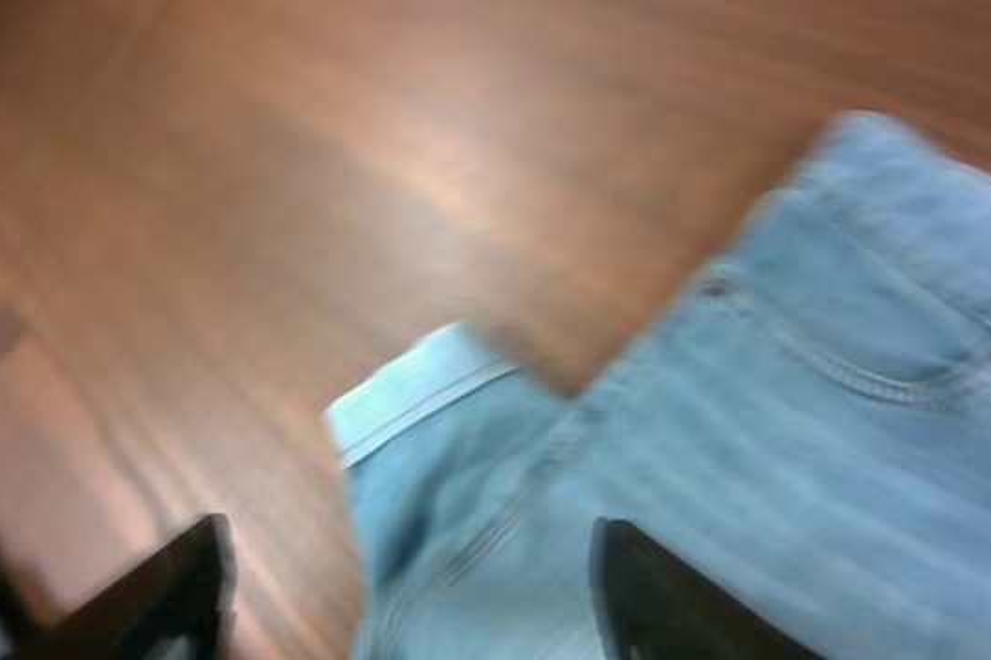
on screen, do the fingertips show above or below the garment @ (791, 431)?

Below.

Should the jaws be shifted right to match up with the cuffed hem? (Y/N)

Y.

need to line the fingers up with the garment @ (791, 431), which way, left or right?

Right.

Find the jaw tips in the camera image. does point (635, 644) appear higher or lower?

Lower.

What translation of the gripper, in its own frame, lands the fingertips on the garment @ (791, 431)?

15.3 cm to the right, 7.2 cm down and 13.8 cm forward.

